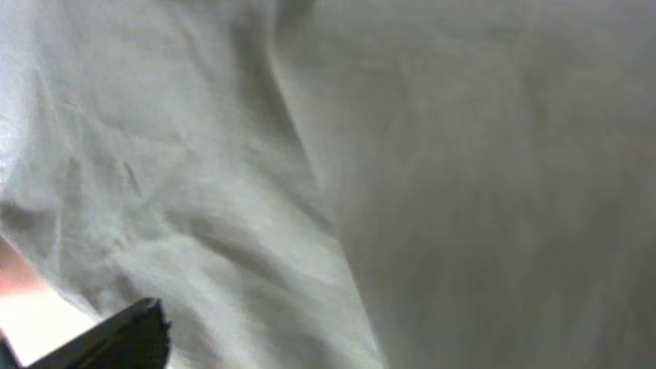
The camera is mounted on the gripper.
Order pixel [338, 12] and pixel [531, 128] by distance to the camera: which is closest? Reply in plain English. Pixel [531, 128], it seems.
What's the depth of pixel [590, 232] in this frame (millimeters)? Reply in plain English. I'd estimate 85 mm.
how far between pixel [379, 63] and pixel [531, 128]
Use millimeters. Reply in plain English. They're about 40 mm apart.
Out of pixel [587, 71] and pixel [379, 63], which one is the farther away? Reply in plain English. Pixel [379, 63], it's more distant.
